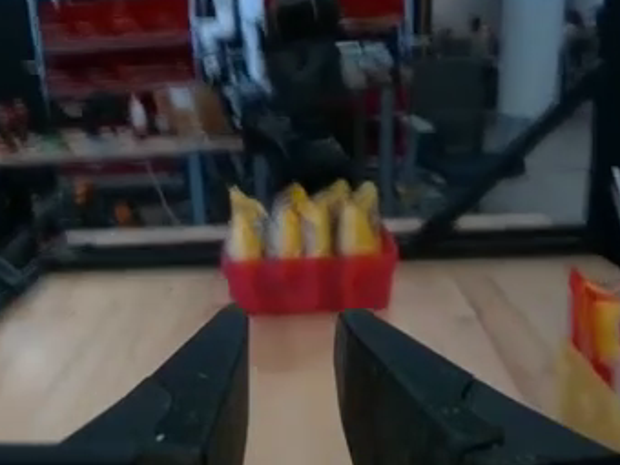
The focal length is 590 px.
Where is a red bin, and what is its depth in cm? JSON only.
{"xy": [298, 285], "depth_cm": 61.1}
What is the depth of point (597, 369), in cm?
36.2
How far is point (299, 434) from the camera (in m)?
0.434
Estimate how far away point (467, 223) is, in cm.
81.5
